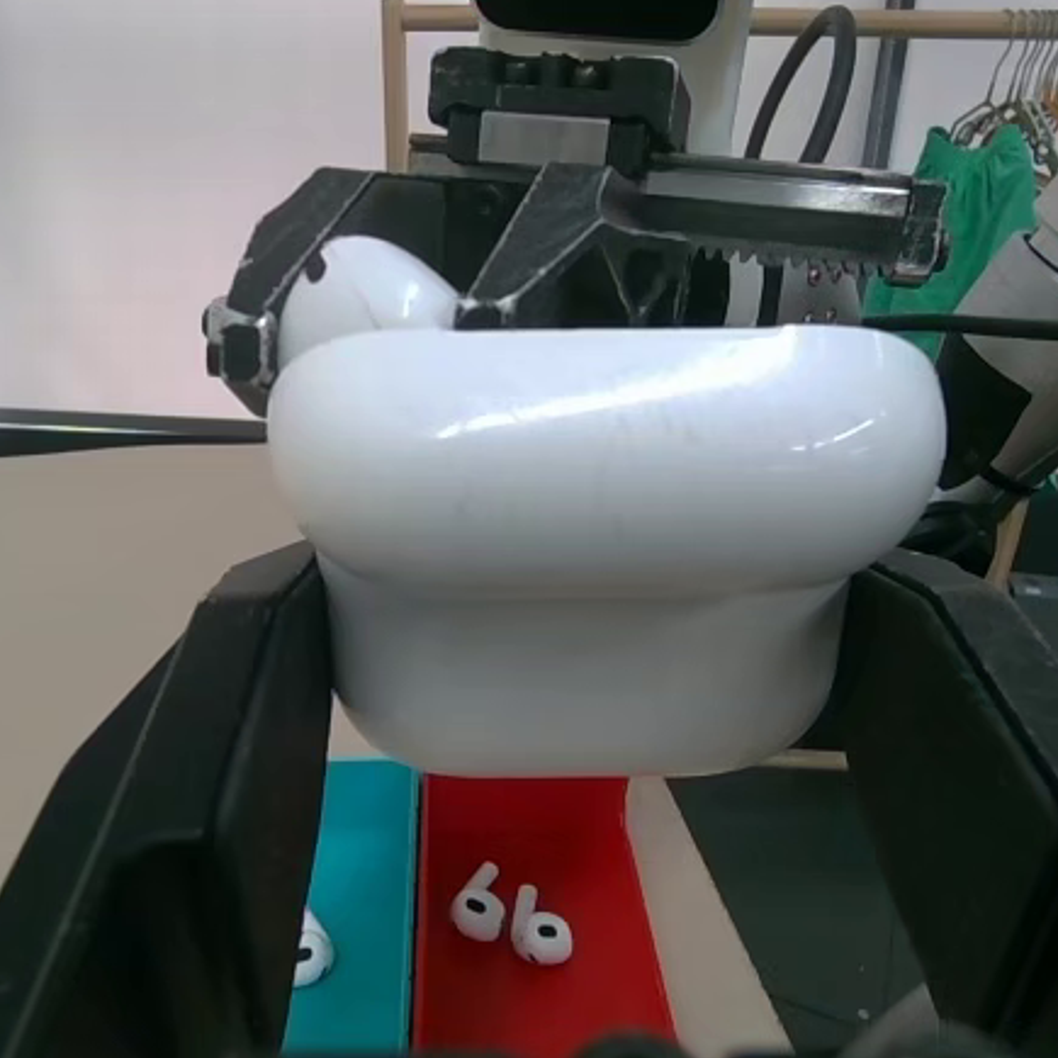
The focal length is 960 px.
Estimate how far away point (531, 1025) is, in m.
0.27
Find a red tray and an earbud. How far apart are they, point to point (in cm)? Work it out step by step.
Red tray: pixel (587, 998), depth ≈ 27.7 cm
Earbud: pixel (477, 908), depth ≈ 29.9 cm
Gap in the image plane ≈ 3.7 cm
Depth gap = 29.9 - 27.7 = 2.2 cm
Distance = sqrt(gap in the image plane^2 + depth gap^2) = sqrt(3.7^2 + 2.2^2) = 4.3 cm
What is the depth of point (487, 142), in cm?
13.9
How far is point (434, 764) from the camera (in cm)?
9.7
